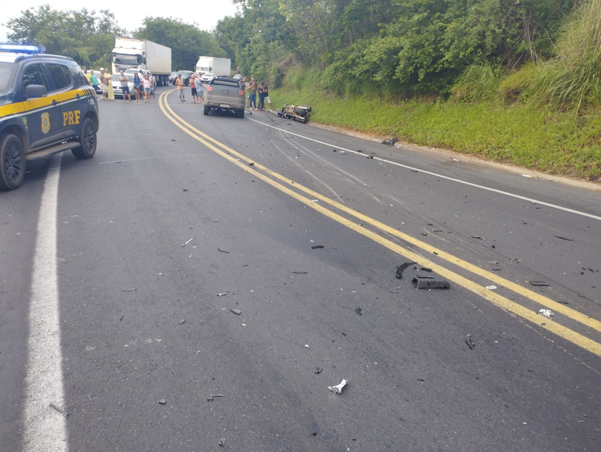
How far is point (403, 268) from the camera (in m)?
5.398
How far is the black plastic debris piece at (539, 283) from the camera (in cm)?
515.6
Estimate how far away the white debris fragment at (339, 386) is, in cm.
336.7
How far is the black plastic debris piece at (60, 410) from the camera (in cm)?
306.2
